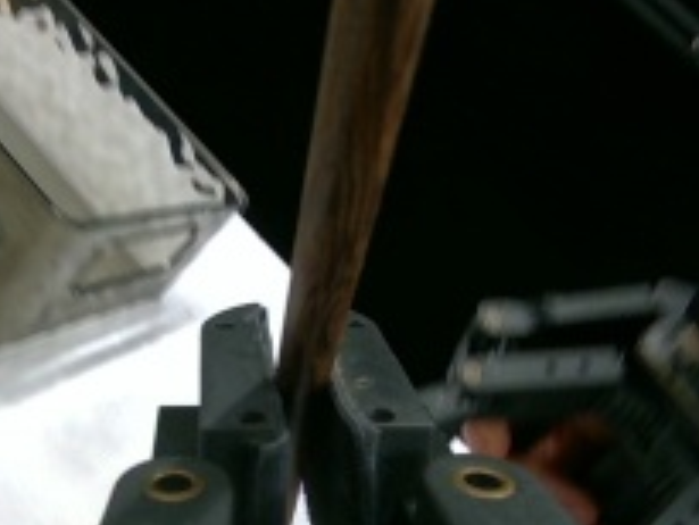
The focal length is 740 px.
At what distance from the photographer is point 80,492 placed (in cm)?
26.7

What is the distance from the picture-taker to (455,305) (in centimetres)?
120.6

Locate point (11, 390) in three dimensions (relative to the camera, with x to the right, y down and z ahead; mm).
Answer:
(-135, 51, 277)

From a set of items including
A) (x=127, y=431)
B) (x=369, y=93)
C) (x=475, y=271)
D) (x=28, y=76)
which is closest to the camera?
(x=369, y=93)

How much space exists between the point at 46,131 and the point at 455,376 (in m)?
0.310

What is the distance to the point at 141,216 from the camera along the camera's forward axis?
11.64 inches

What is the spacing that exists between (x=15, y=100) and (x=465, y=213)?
83.8 centimetres

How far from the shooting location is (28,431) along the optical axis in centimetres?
26.9

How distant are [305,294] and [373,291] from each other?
3.781 feet

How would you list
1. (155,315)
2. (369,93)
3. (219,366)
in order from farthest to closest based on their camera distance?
1. (155,315)
2. (219,366)
3. (369,93)

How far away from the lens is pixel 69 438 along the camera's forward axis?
0.927ft

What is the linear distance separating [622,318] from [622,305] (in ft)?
0.040

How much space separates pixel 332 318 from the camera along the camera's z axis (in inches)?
3.21

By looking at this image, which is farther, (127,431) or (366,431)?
(127,431)

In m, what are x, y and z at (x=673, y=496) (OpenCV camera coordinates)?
(0.083, 0.061, 0.205)

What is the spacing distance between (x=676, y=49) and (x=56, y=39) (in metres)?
0.877

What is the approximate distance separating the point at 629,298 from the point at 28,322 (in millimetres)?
219

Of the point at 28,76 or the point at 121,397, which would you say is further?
the point at 28,76

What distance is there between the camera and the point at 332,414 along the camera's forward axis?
8.7 centimetres

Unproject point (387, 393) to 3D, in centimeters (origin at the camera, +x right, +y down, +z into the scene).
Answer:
(0.4, 1.5, 8.6)

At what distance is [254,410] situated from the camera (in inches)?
3.24

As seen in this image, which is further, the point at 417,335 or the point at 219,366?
the point at 417,335

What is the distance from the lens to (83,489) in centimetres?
26.9
